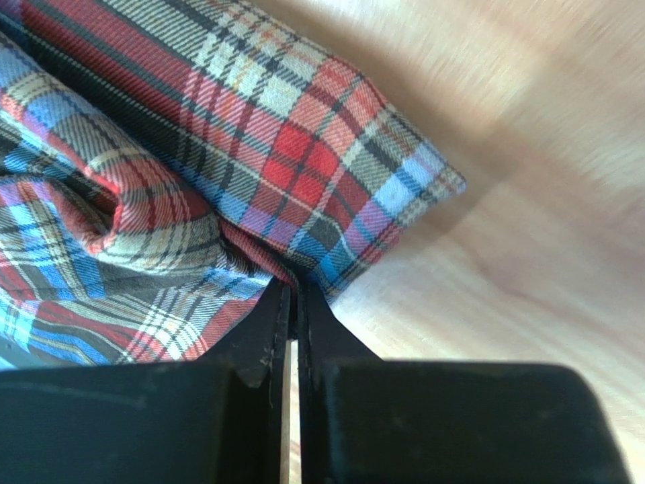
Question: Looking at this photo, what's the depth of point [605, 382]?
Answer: 13.5 cm

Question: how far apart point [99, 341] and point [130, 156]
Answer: 11.5 cm

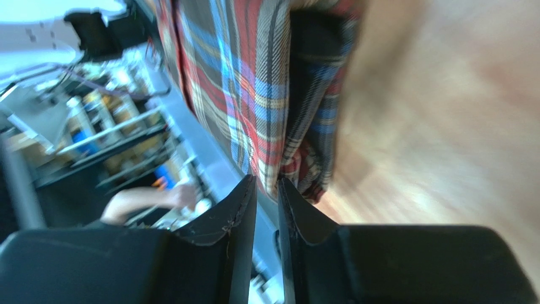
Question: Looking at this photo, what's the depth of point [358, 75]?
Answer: 15.3 cm

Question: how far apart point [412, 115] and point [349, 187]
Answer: 9.4 cm

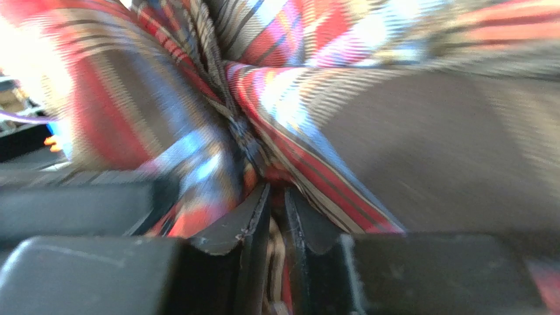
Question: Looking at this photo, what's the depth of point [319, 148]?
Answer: 10.5 cm

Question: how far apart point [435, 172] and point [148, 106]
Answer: 11.0 cm

